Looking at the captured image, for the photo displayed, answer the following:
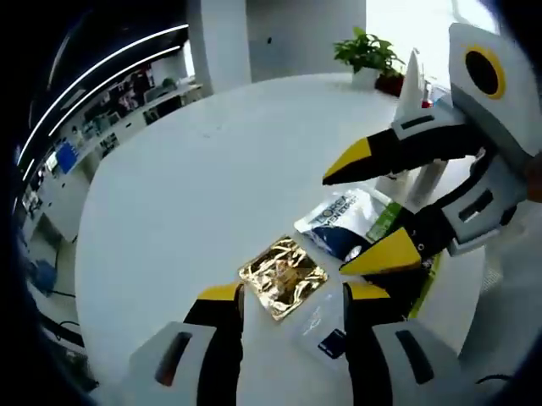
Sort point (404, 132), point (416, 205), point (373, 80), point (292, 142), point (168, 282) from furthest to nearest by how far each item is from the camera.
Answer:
point (373, 80)
point (292, 142)
point (416, 205)
point (168, 282)
point (404, 132)

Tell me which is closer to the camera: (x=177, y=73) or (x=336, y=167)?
(x=336, y=167)

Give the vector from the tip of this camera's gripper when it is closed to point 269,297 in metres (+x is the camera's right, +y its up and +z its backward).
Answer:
(-0.014, -0.029, -0.022)

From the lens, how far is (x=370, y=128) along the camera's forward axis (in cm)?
36.1

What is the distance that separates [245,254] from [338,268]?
0.308ft

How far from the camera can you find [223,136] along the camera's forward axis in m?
0.363

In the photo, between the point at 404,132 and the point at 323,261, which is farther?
the point at 323,261

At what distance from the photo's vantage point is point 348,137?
0.329 m

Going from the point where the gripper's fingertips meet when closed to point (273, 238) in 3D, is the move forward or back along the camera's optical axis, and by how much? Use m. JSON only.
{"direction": "forward", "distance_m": 0.063}

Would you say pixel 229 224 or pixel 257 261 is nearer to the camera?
pixel 257 261

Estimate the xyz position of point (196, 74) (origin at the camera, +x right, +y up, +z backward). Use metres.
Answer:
(-1.367, 2.007, -1.871)

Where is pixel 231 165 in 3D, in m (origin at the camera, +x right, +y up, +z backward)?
(-0.093, 0.071, -0.282)

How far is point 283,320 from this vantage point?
0.132 metres

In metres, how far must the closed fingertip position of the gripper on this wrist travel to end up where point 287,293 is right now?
0.035

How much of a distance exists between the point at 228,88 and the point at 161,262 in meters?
2.730

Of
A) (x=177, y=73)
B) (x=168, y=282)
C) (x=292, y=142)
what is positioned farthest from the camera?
(x=177, y=73)

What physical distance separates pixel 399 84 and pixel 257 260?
1054mm

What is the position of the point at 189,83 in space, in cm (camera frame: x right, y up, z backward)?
(-216.0, 274.2, -276.7)

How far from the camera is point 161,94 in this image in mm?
2043

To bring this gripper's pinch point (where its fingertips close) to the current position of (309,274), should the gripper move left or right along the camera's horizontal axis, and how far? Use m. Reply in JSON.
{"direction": "right", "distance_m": 0.023}

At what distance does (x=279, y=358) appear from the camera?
0.357 feet

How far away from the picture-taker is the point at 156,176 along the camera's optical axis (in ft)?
0.953

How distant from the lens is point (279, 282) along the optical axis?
0.156 meters

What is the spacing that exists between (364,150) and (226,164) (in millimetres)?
235

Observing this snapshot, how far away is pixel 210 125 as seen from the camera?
0.428 metres

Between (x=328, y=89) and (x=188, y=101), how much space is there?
2432 mm

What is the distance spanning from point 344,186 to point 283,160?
0.108 metres
